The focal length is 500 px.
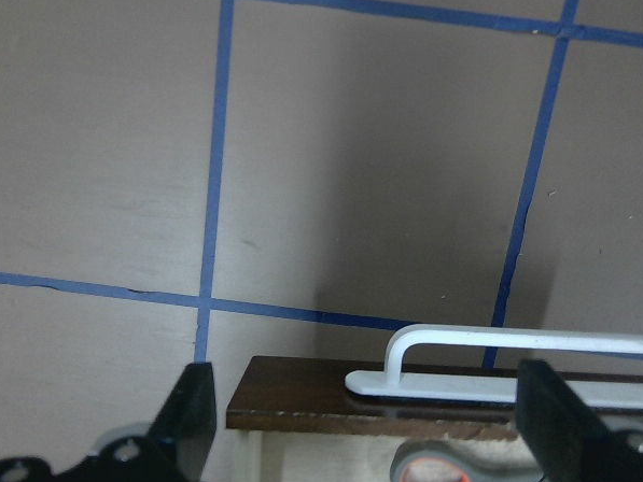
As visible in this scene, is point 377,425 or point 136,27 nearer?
point 377,425

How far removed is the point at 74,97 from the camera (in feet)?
1.257

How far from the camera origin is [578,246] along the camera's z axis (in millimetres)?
393

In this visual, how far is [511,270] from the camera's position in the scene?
400 mm

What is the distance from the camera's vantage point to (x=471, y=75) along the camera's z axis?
1.210ft

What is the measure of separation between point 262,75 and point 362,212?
0.417 feet

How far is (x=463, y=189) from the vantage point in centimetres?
38.7

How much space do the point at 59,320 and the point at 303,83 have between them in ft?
0.918

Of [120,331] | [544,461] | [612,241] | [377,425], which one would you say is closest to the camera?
[544,461]

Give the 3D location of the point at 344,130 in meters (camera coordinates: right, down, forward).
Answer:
(0.017, -0.083, 0.381)

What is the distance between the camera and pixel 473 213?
391 mm

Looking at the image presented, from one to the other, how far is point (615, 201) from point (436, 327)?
218 millimetres

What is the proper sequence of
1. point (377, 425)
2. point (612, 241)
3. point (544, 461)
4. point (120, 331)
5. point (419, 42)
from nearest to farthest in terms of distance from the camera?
point (544, 461), point (377, 425), point (419, 42), point (612, 241), point (120, 331)

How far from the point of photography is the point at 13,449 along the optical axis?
0.454 meters

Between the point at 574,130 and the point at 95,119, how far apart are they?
362 millimetres

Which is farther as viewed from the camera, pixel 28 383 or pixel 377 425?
pixel 28 383

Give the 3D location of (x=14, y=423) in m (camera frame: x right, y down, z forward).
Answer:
(-0.272, 0.162, 0.448)

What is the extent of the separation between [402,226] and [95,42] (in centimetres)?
26.8

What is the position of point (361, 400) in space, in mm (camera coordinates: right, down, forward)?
(20, 80, 250)

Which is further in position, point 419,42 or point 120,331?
point 120,331

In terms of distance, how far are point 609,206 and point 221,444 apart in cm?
37.7

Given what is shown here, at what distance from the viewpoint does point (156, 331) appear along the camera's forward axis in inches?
16.65

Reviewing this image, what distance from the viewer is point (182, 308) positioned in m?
0.417
